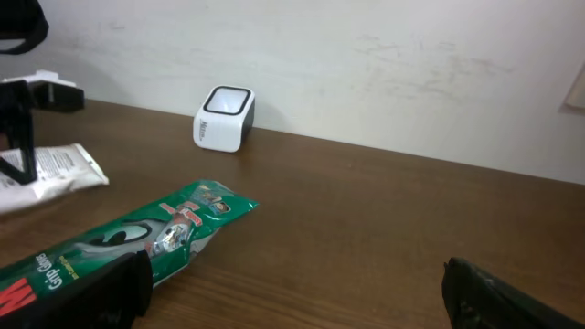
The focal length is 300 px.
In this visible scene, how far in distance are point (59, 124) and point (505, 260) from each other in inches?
30.99

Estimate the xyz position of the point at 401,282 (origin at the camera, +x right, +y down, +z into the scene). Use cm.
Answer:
(12.1, 12.9, 31.8)

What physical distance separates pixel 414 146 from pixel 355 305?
406 mm

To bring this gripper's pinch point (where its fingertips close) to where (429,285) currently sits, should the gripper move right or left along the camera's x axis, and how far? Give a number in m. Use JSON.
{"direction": "right", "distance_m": 0.151}

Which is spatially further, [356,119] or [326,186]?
[356,119]

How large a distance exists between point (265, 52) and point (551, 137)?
55.6cm

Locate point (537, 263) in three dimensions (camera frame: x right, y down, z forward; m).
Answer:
(0.307, 0.125, 0.365)

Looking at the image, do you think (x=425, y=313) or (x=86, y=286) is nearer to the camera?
(x=86, y=286)

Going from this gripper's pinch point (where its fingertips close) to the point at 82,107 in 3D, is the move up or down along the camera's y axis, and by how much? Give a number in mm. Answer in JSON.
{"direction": "up", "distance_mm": 107}

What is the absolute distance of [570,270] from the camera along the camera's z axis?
36.1cm

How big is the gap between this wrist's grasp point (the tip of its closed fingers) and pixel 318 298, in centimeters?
22.2

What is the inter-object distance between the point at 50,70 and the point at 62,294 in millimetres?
886

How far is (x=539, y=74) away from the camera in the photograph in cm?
49.4

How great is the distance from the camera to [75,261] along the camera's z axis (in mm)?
278

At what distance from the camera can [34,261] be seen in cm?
28.0

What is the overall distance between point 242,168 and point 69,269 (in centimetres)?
27.9

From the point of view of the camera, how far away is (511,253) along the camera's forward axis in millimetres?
378

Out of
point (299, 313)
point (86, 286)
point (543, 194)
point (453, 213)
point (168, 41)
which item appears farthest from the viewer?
point (168, 41)

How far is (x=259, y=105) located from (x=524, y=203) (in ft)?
1.697

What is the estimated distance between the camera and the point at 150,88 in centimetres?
68.4

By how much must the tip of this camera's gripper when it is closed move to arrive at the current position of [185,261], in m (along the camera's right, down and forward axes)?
(-0.104, 0.063, 0.199)

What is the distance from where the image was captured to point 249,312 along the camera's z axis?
0.272m

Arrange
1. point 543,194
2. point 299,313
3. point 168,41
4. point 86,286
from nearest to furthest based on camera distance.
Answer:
point 86,286 → point 299,313 → point 543,194 → point 168,41

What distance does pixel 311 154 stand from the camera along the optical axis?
57.0 cm

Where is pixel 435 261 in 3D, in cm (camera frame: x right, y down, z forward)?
(17.4, 11.7, 35.2)

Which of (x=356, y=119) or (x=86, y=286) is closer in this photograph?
(x=86, y=286)

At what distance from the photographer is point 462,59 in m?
0.510
